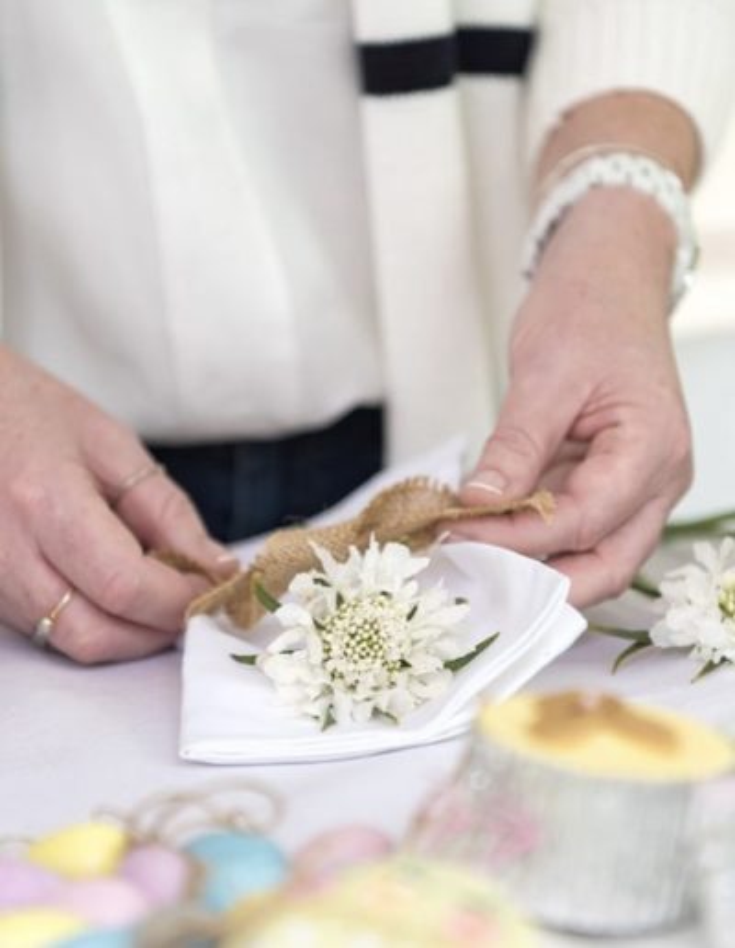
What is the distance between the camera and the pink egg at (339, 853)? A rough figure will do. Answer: 0.78 m from the camera.
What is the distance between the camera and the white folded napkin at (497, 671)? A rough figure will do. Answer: 0.98 m from the camera.
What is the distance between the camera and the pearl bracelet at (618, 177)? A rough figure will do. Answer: 1.26 m from the camera.
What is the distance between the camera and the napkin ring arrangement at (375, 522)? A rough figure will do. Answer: 1.08 m from the camera.
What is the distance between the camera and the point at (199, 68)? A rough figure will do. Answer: 1.30 m from the camera.
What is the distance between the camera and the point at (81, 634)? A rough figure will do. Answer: 1.13 m from the camera.
